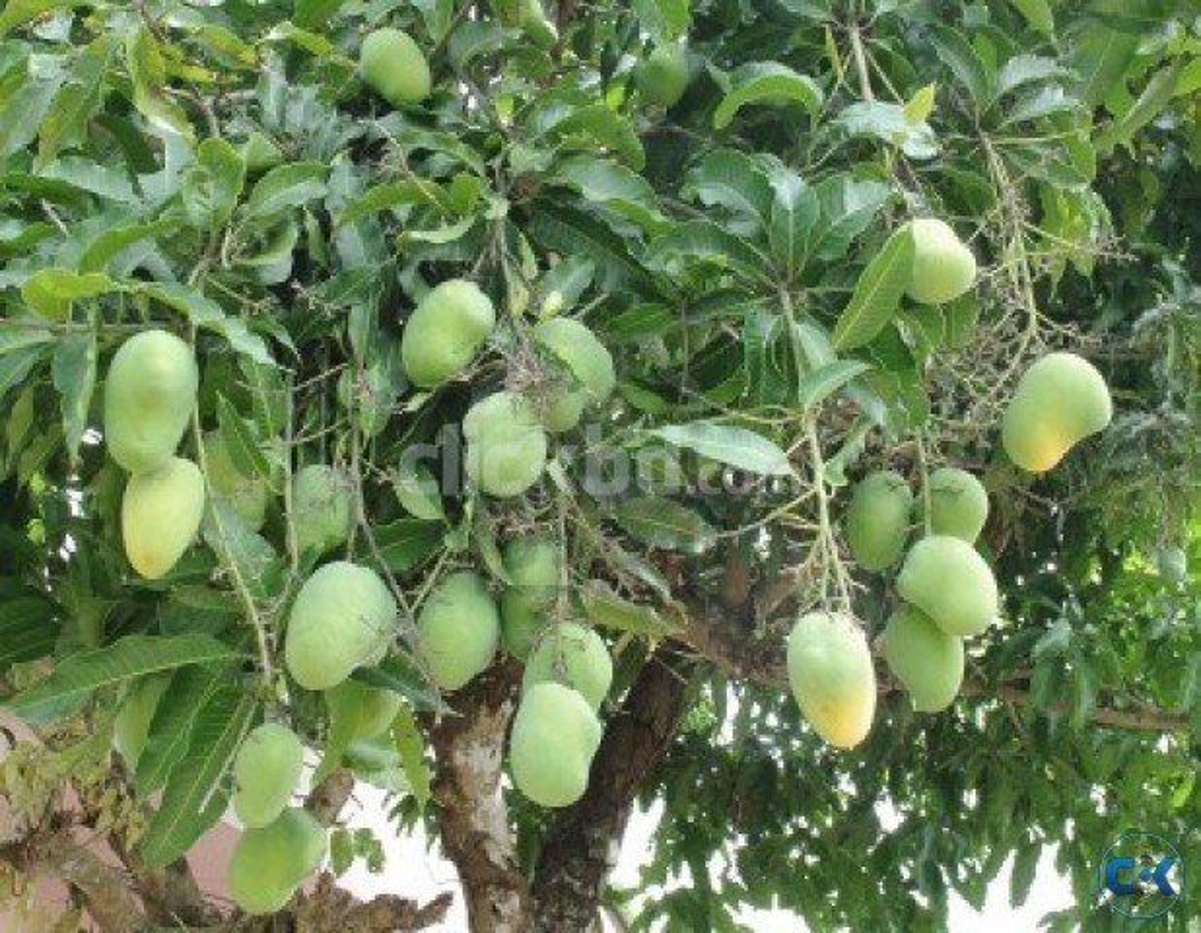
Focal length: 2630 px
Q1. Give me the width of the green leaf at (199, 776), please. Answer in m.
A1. 0.05 m

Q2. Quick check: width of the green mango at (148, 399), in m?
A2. 0.07 m

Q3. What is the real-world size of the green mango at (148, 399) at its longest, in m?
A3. 0.11 m

